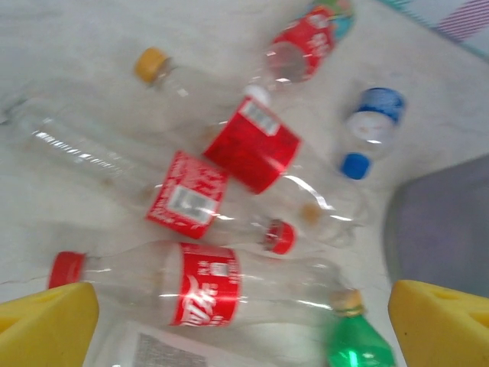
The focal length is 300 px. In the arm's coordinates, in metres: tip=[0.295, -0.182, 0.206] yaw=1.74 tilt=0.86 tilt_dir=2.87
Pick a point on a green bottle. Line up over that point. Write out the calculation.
Green bottle: pixel (355, 348)
Where the gripper would land: (154, 286)
Offset right in the picture ≈ 0.185 m
Offset up in the picture ≈ -0.057 m
Picture right, in the arm's axes = (cos(yaw), sin(yaw)) = (cos(1.74), sin(1.74)) = (-0.168, 0.986)
Picture up, in the arm's axes = (-sin(yaw), cos(yaw)) = (-0.986, -0.168)
Move = offset right × picture right + offset up × picture up = 0.185 × (-0.168, 0.986) + (-0.057) × (-0.986, -0.168) = (0.025, 0.192) m
New position = tip + move = (0.295, -0.182) + (0.025, 0.192) = (0.320, 0.010) m
Length of the move = √(0.025² + 0.192²) = 0.194 m
Lined up to begin with (within 0.02 m)? 0.194 ≥ 0.02, so no
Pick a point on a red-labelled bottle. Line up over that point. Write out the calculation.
Red-labelled bottle: pixel (207, 293)
Where the gripper would land: (154, 286)
Offset right in the picture ≈ 0.035 m
Offset up in the picture ≈ -0.005 m
Picture right, in the arm's axes = (cos(yaw), sin(yaw)) = (cos(1.74), sin(1.74)) = (-0.168, 0.986)
Picture up, in the arm's axes = (-sin(yaw), cos(yaw)) = (-0.986, -0.168)
Move = offset right × picture right + offset up × picture up = 0.035 × (-0.168, 0.986) + (-0.005) × (-0.986, -0.168) = (-0.001, 0.035) m
New position = tip + move = (0.295, -0.182) + (-0.001, 0.035) = (0.294, -0.147) m
Length of the move = √((-0.001)² + 0.035²) = 0.035 m
Lined up to begin with (within 0.02 m)? 0.035 ≥ 0.02, so no
